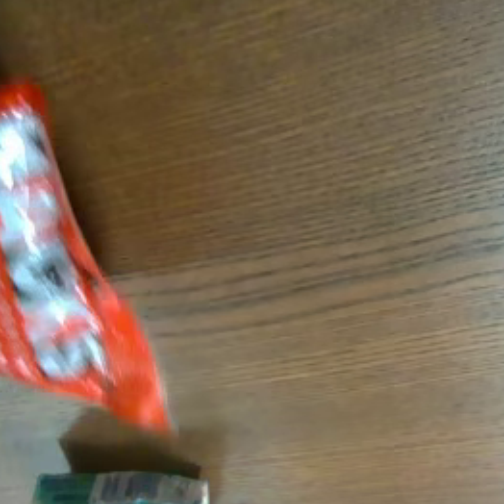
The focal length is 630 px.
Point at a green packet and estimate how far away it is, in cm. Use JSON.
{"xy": [81, 501], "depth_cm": 25.5}
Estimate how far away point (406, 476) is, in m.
0.250
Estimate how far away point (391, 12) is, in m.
0.166
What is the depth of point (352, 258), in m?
0.204
